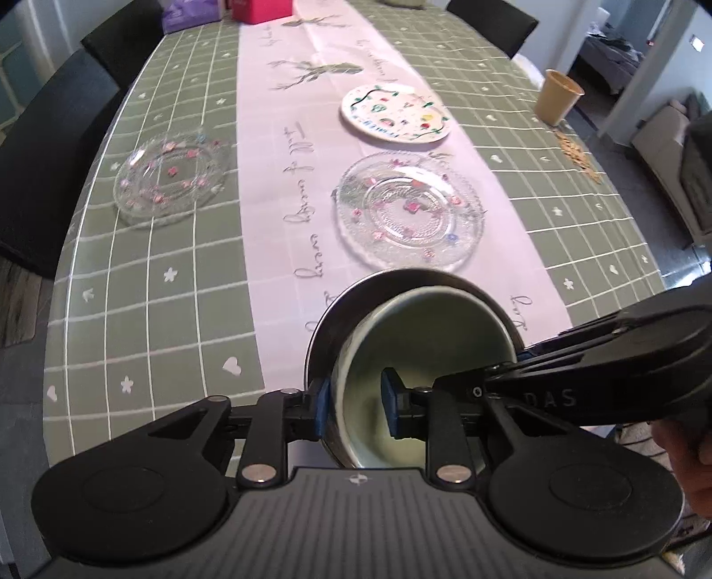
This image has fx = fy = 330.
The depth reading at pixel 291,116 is 14.7 inches.
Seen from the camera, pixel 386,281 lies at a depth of 6.3 inches.
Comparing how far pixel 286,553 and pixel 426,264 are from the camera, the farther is pixel 426,264.
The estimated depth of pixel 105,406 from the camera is 8.3 inches.
